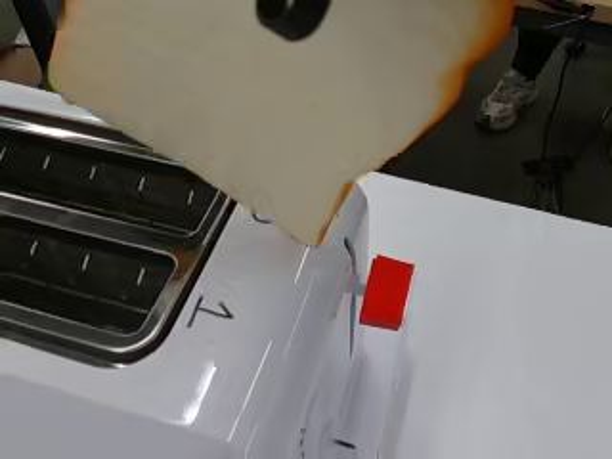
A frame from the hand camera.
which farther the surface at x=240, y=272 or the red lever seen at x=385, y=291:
The red lever seen at x=385, y=291.
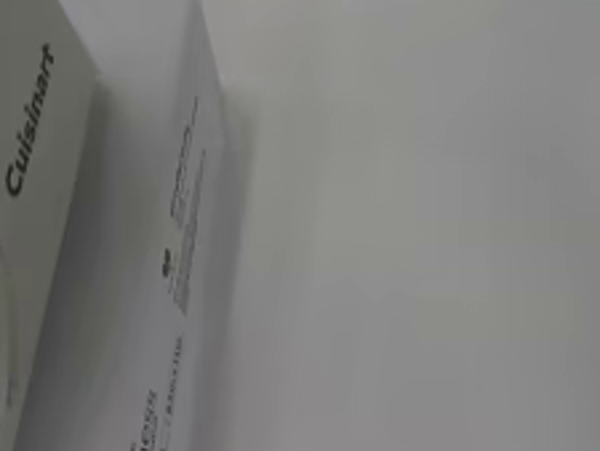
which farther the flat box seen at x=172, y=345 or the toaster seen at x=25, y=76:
The flat box.
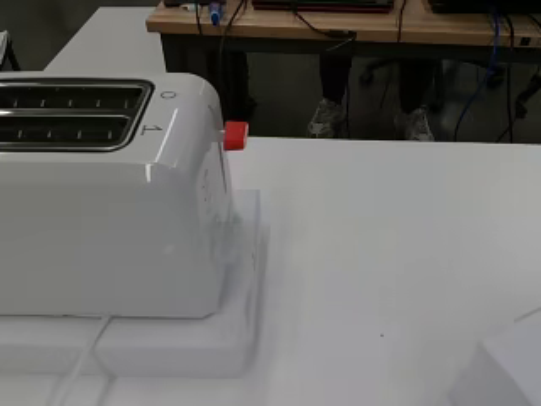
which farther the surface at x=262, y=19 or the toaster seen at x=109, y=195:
The surface at x=262, y=19.
